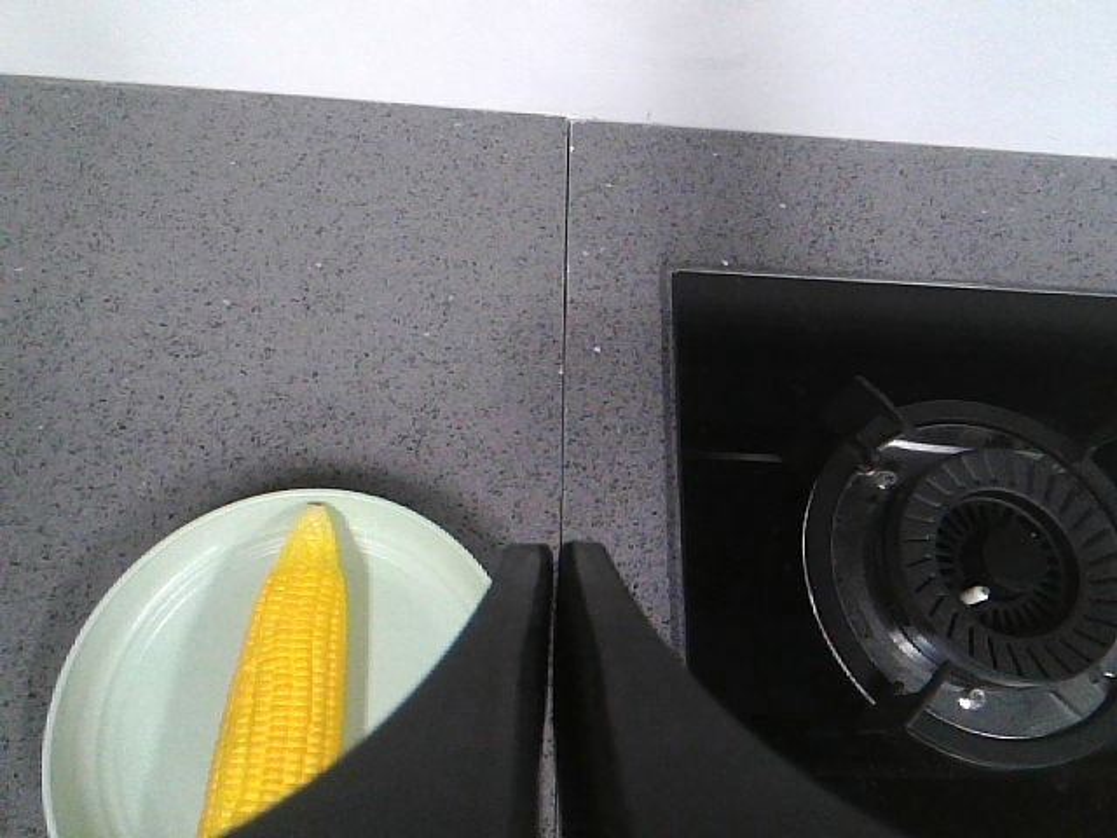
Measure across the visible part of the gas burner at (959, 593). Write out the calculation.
Actual span: about 17.3 cm
Edge pixels: (959, 402), (959, 758)
Span in pixels = 758 - 402 = 356 px
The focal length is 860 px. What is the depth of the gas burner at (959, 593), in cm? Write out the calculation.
Distance from the camera = focal length * actual span / span in pixels = 860 * 17.3 / 356 = 41.8 cm
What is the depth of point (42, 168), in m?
0.478
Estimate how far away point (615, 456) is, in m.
0.436
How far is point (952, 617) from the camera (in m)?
0.389
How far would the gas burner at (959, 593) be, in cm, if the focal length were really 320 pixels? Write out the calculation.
Distance from the camera = focal length * actual span / span in pixels = 320 * 17.3 / 356 = 15.6 cm
